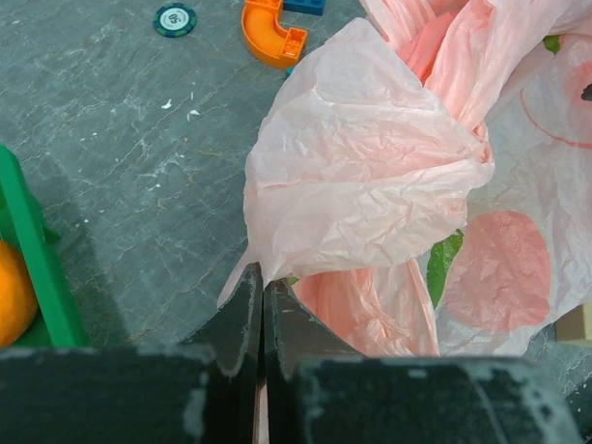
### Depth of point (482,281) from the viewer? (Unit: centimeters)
It's about 23.0 cm away.

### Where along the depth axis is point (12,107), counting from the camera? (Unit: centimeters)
It's roughly 34.3 cm from the lens.

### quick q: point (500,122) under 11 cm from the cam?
No.

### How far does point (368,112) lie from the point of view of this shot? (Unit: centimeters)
13.6 cm or so.

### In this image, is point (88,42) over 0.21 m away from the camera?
Yes.

